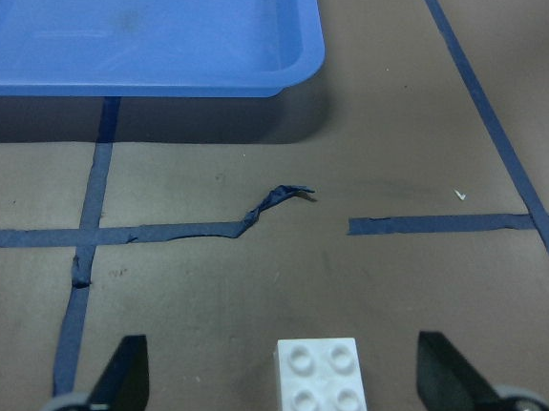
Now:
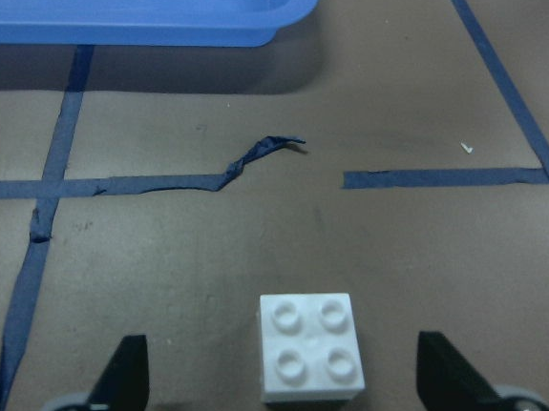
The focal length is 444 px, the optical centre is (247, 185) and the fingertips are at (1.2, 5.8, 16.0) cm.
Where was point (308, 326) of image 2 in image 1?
[320, 368]
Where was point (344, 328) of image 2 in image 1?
[350, 370]
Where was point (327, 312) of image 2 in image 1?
[335, 355]
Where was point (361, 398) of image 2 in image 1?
out of view
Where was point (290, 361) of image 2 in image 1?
[304, 399]
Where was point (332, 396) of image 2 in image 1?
out of view
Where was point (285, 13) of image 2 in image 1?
[295, 73]
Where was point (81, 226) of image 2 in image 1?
[117, 272]
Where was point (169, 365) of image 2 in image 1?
[198, 400]
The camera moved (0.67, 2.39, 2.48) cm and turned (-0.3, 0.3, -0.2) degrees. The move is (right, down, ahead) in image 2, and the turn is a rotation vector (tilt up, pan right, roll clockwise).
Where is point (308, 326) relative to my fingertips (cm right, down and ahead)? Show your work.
In image 1: (320, 368)
Lens distortion: small
With the camera's turn undone = (320, 368) rotated by (0.3, -0.3, 0.2) degrees = (317, 365)
Disparity in y = 365 - 326 = 39 px
Pixels from centre = 365 - 185 = 180 px
Depth = (focal length × move down - pixels from centre × move ahead) / disparity = (444 × 2.39 - 180 × 2.48) / 39 = (1061.16 - 446.4) / 39 = 614.76 / 39 = 15.8 cm
Right of the camera = (x - centre x) × depth / focal length = (308 - 247) × 15.8 / 444 = 2.2 cm
Down from the camera = (y - centre y) × depth / focal length = (326 - 185) × 15.8 / 444 = 5.0 cm
From the fingertips = (right, down, depth) - fingertips = (2.2, 5.0, 15.8) - (1.2, 5.8, 16.0) = (1.0, -0.8, -0.2) cm
Between the fingers? yes
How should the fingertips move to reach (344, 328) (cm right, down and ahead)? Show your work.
In image 1: (350, 370)
Lens distortion: small
With the camera's turn undone = (350, 370) rotated by (0.3, -0.3, 0.2) degrees = (347, 367)
Disparity in y = 367 - 328 = 39 px
Pixels from centre = 367 - 185 = 182 px
Depth = (focal length × move down - pixels from centre × move ahead) / disparity = (444 × 2.39 - 182 × 2.48) / 39 = (1061.16 - 451.36) / 39 = 609.8 / 39 = 15.6 cm
Right of the camera = (x - centre x) × depth / focal length = (344 - 247) × 15.6 / 444 = 3.4 cm
Down from the camera = (y - centre y) × depth / focal length = (328 - 185) × 15.6 / 444 = 5.0 cm
From the fingertips = (right, down, depth) - fingertips = (3.4, 5.0, 15.6) - (1.2, 5.8, 16.0) = (2.2, -0.8, -0.4) cm
Between the fingers? maybe
